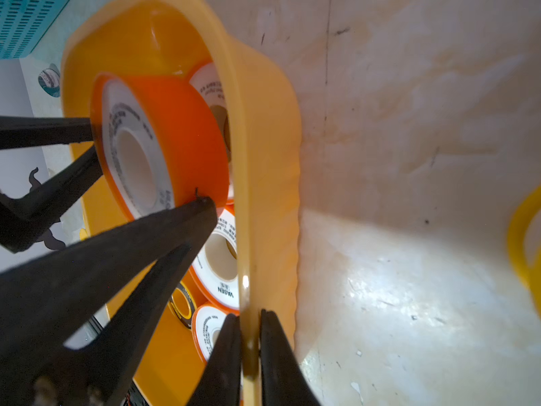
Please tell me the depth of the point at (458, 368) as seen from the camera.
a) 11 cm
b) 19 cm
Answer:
a
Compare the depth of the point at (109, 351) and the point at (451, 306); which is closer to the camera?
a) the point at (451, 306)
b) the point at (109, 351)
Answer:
b
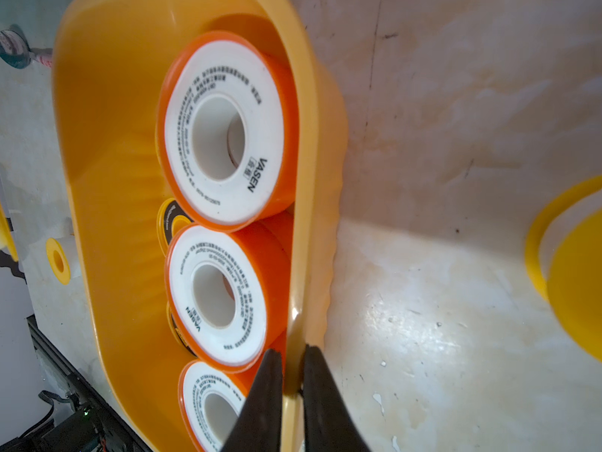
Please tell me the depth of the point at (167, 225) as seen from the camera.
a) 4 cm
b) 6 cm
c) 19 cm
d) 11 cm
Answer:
c
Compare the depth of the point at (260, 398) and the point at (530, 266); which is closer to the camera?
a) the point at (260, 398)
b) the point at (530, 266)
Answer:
a
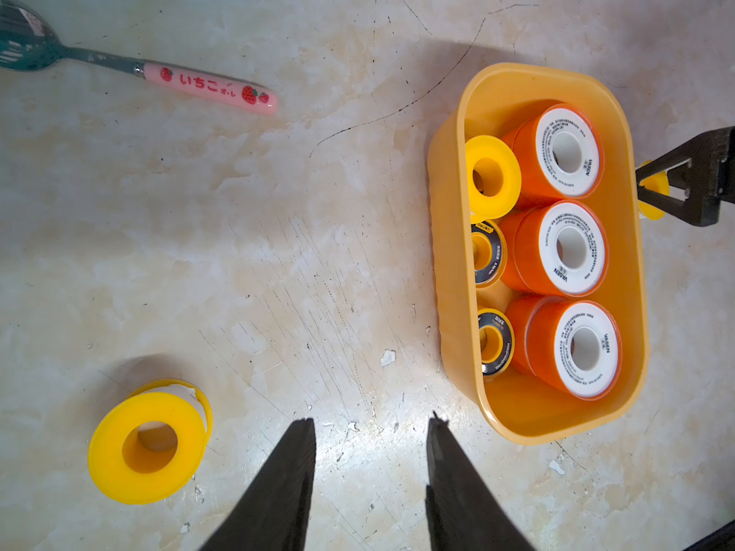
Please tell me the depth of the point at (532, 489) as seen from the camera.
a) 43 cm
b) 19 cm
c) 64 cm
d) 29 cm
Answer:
d
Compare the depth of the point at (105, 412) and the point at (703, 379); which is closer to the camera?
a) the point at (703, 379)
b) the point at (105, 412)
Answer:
b
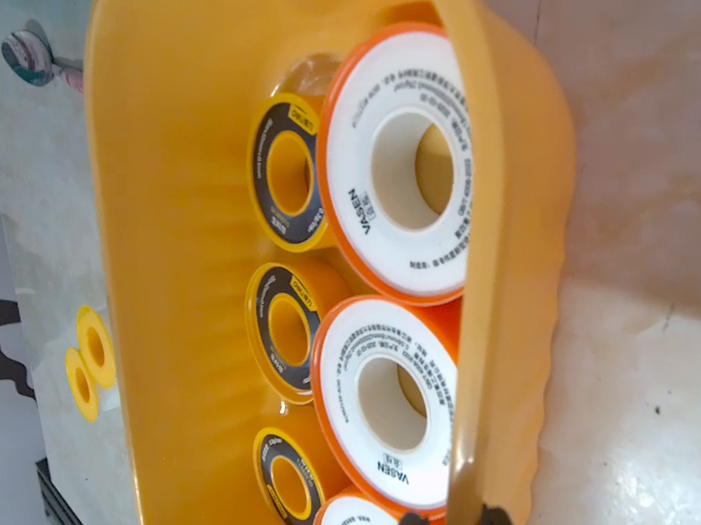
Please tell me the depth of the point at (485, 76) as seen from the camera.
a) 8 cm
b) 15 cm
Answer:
a
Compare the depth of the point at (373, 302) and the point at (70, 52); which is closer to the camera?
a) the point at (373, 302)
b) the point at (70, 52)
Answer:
a
